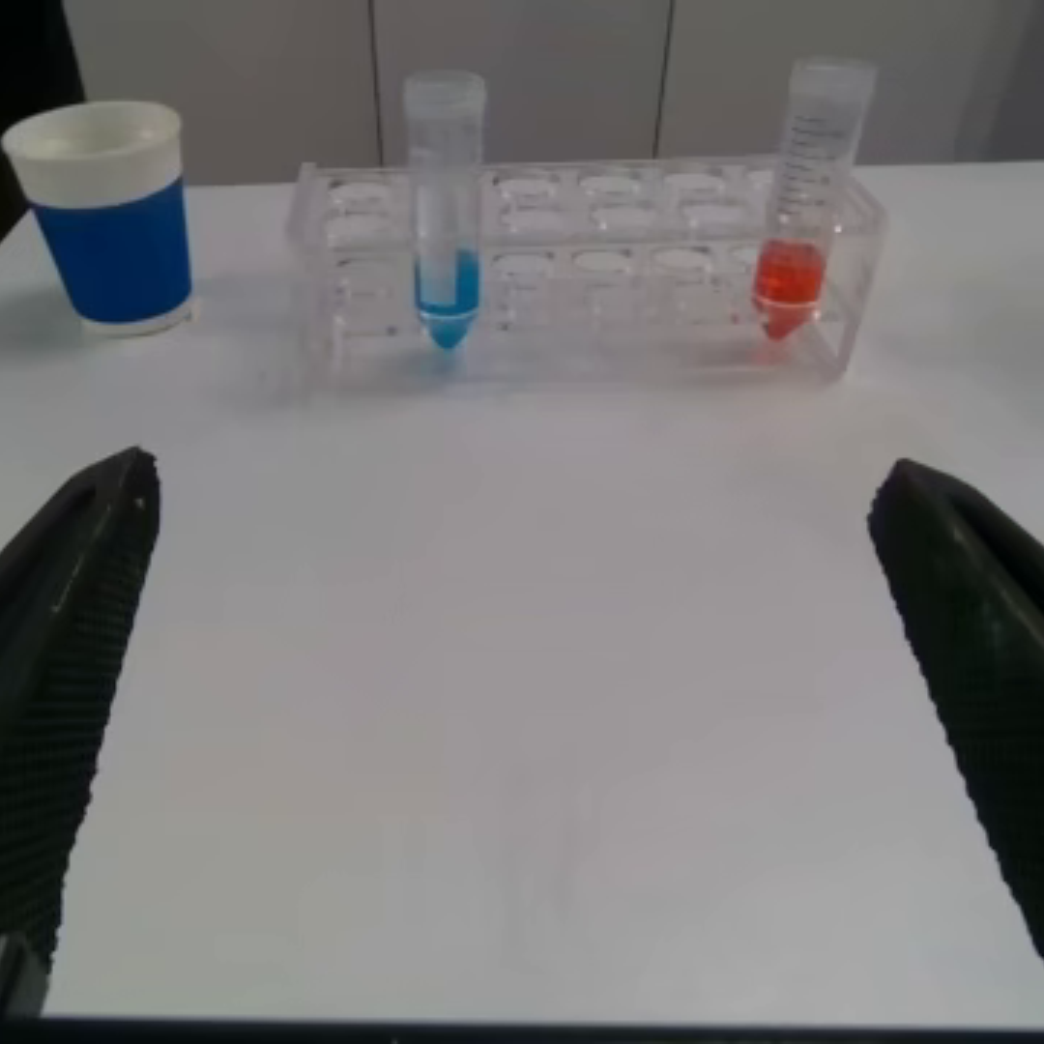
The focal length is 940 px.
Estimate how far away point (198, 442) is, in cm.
39.2
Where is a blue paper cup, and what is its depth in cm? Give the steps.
Pixel: (111, 256)
Opposite edges: (90, 102), (104, 331)
Apparent size = sqrt((104 - 90)^2 + (331 - 102)^2) = 229 px
Physical size ≈ 10.8 cm
Distance from the camera = focal length * physical size / apparent size = 940 * 10.8 / 229 = 44.3 cm
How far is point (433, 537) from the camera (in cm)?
34.2
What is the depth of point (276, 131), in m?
1.28
